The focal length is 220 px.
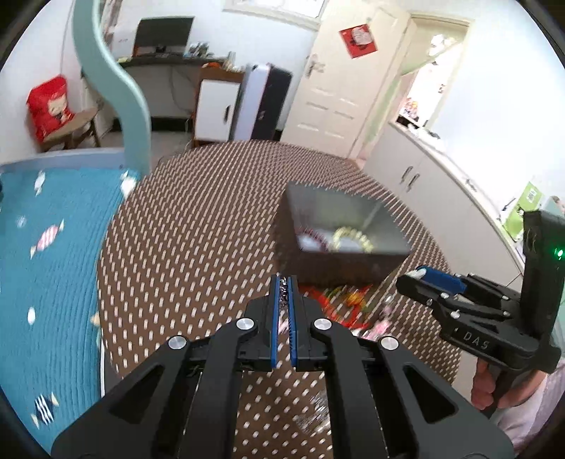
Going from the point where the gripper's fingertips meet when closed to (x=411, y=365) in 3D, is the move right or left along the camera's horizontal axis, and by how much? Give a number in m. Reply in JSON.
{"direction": "right", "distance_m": 0.039}

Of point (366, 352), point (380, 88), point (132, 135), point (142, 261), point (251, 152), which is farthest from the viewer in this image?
point (380, 88)

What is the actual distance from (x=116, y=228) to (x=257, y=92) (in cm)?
159.7

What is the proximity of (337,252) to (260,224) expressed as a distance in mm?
122

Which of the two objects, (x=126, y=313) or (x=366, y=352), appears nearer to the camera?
(x=366, y=352)

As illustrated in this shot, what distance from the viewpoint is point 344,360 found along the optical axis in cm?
5.3

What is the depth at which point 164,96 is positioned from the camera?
62.98 inches

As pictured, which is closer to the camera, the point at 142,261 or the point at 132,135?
the point at 142,261

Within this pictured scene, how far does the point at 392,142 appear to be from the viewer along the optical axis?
1143 millimetres

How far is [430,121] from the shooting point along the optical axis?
1.286 meters

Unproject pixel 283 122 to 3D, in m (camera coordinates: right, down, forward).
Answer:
(0.002, -1.099, 2.092)

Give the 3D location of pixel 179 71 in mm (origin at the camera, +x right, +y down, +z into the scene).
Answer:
(-963, -1447, 1458)

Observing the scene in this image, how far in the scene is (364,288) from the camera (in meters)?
0.251

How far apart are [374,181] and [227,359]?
20.26 inches

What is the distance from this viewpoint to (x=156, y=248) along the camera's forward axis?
20.7 centimetres

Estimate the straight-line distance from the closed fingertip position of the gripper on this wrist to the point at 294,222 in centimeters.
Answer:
8.0

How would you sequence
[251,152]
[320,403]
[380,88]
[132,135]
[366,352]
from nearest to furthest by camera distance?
[366,352]
[320,403]
[251,152]
[132,135]
[380,88]

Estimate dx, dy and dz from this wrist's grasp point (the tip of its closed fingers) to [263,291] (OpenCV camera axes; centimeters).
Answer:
(-1.9, 3.1, 8.5)

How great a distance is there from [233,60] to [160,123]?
0.945 meters

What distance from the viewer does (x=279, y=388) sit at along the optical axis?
0.149 meters

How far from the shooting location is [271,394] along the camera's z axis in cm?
14.3

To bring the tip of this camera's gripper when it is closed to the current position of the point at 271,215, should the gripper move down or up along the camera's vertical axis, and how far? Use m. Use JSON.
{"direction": "up", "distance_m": 0.051}

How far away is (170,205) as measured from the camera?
25.5 centimetres

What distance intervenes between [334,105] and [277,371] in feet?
7.608

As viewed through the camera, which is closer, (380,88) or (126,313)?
(126,313)

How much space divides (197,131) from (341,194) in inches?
59.52

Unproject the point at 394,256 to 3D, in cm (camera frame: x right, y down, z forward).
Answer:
(12.3, 3.2, 21.5)
